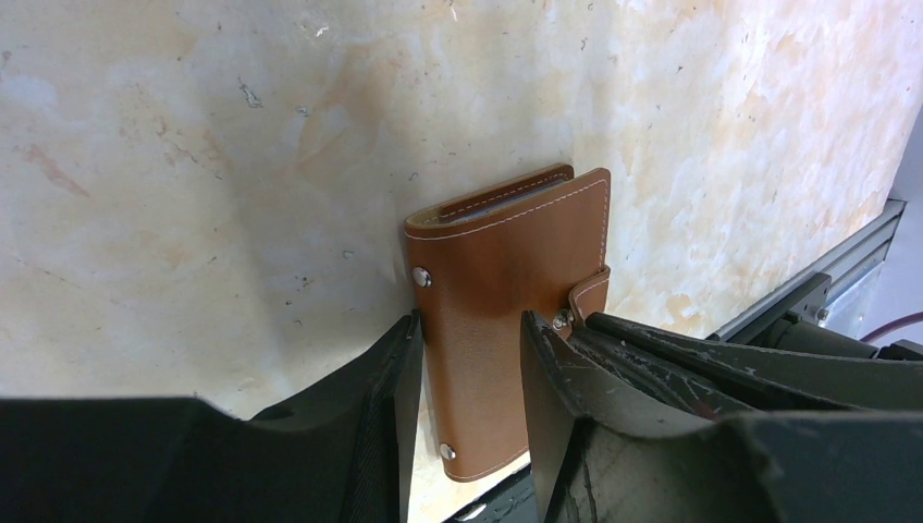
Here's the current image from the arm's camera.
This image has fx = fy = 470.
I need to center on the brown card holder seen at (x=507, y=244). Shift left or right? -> Right.
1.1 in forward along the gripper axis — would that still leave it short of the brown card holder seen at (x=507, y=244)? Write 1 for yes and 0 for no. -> 0
